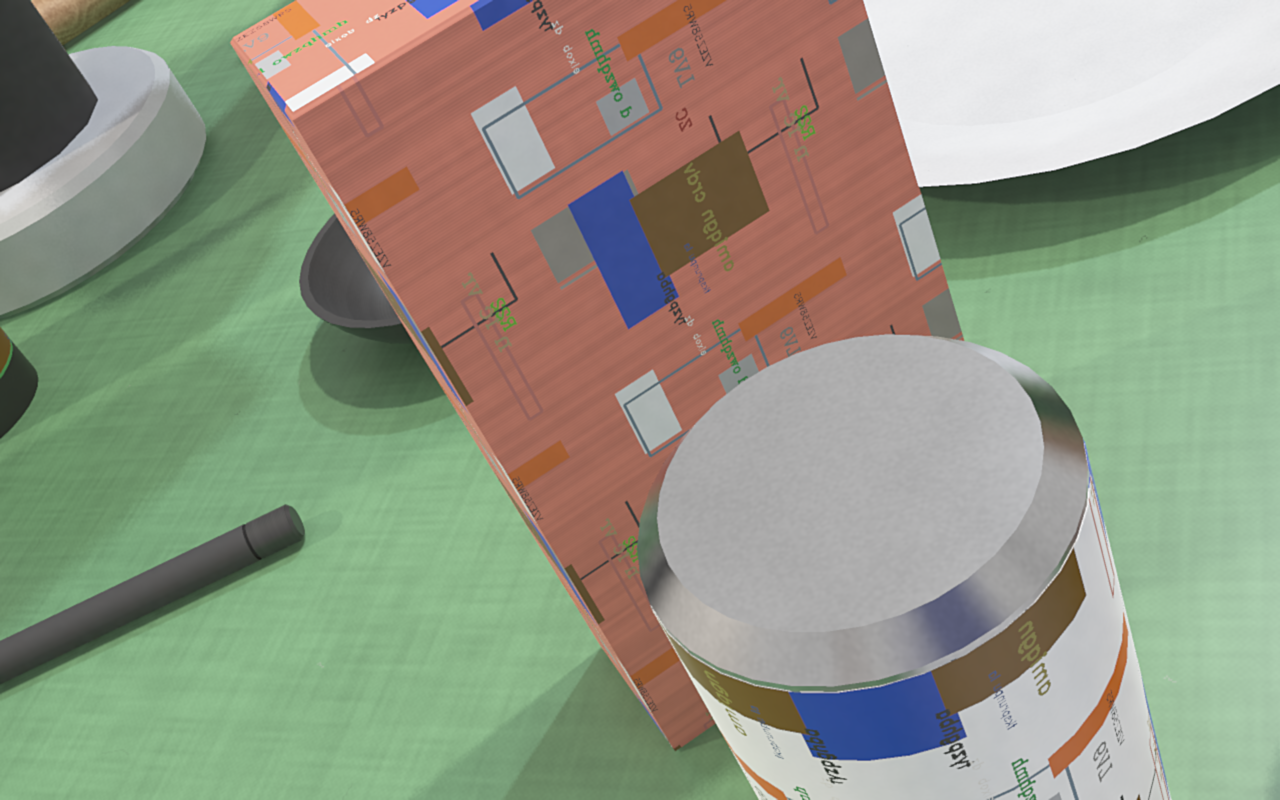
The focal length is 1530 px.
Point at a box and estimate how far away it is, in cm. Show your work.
Pixel: (608, 234)
Edge pixels: (449, 397), (899, 121)
Size in the image = sqrt((899 - 449)^2 + (397 - 121)^2) = 528 px
Real size ≈ 9.2 cm
Distance = focal length * real size / size in the image = 1530 * 9.2 / 528 = 26.7 cm
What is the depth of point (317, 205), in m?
0.55
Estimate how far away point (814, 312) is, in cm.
28.0
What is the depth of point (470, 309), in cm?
24.6
